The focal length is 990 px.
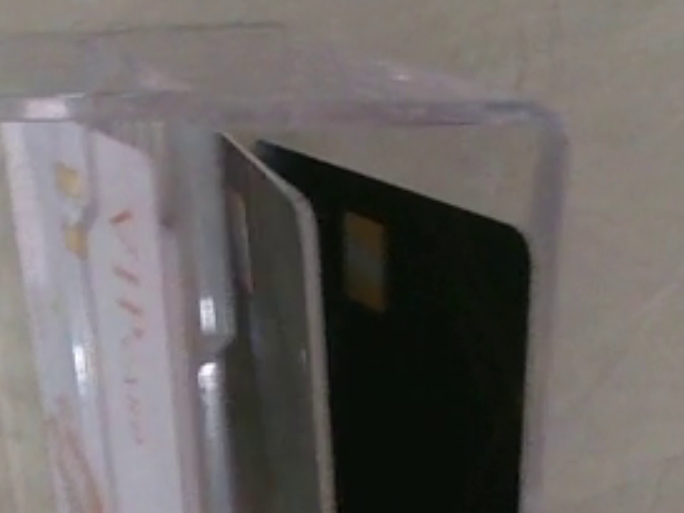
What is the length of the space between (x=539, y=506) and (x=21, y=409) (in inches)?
3.61

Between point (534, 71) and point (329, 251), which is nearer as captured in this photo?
point (329, 251)

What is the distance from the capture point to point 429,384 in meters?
0.09

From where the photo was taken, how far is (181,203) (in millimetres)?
107

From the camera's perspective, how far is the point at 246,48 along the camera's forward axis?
0.470 ft

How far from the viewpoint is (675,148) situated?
0.505 ft

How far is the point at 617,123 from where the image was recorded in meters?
0.15

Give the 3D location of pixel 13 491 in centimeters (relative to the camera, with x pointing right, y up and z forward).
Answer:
(-5.7, -4.1, 16.7)

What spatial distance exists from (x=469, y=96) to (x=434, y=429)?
0.07 metres

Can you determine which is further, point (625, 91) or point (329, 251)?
point (625, 91)

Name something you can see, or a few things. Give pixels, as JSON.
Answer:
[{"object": "thin credit cards", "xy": [286, 439]}, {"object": "small clear plastic box", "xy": [231, 53]}]

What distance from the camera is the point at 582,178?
0.15m

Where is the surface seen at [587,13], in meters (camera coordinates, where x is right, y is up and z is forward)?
(0.036, 0.035, 0.147)

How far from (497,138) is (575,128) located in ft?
0.04

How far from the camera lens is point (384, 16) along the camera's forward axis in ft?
0.48

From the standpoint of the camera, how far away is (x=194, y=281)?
10.8cm
